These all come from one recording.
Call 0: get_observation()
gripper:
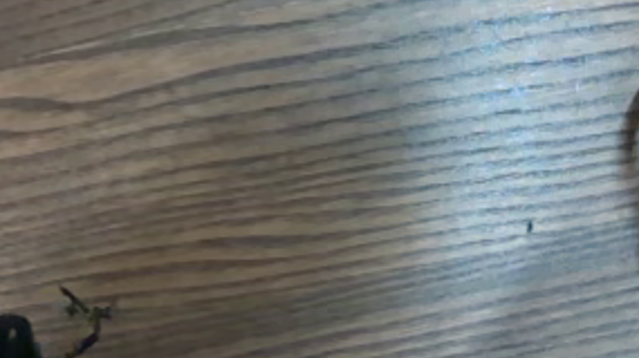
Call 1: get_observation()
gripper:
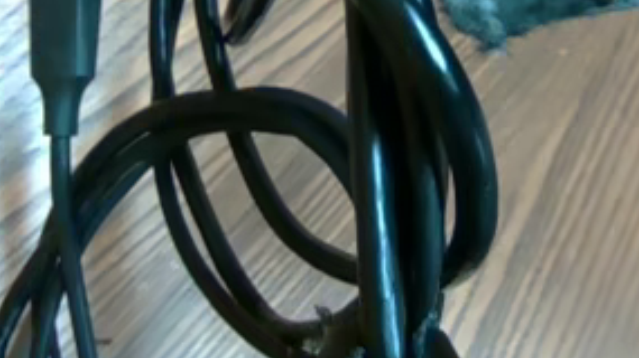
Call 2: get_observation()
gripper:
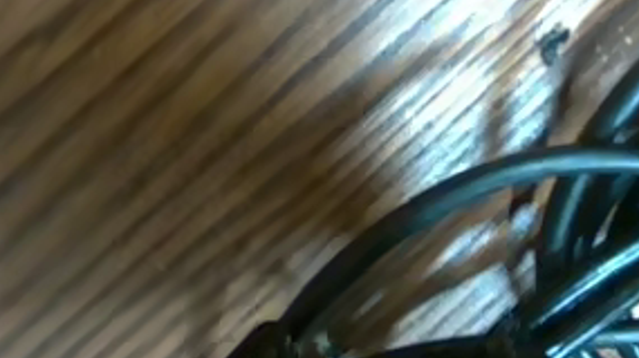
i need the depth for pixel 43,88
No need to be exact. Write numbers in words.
Ten centimetres.
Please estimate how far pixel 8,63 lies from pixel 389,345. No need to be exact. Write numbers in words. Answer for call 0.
Twelve centimetres.
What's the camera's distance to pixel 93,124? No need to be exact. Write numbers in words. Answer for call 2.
Ten centimetres.
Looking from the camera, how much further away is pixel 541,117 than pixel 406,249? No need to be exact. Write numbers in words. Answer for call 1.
Twenty-seven centimetres.
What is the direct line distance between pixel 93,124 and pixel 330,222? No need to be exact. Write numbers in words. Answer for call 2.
Four centimetres.
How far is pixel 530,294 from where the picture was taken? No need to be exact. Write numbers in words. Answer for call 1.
Thirty-four centimetres.
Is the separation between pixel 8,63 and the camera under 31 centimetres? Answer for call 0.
Yes.
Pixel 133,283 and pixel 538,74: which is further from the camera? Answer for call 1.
Pixel 538,74.
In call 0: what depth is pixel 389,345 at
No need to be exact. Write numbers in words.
Nineteen centimetres.
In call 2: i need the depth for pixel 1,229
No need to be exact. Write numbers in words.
Eleven centimetres.
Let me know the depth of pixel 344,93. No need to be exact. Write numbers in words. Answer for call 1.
Thirty-three centimetres.
